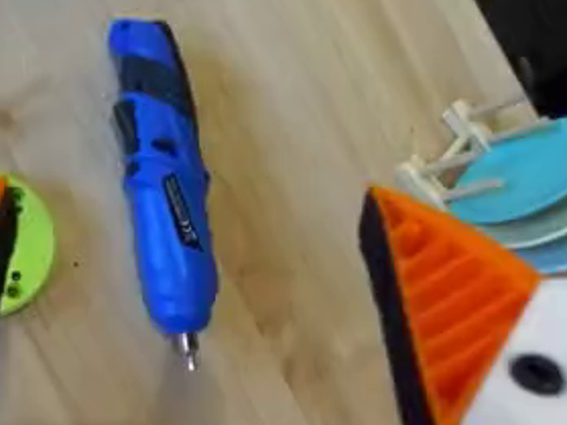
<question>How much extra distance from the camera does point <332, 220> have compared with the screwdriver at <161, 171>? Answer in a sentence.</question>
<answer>The gap is 9.8 cm.</answer>
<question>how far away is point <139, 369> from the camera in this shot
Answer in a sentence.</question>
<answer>That's 46.4 cm.</answer>
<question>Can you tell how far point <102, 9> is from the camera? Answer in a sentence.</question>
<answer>It's 49.8 cm away.</answer>
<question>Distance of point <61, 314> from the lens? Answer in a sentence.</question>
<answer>Point <61, 314> sits about 44.8 cm away.</answer>
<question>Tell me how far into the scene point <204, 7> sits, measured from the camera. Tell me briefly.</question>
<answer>Close to 53.5 cm.</answer>
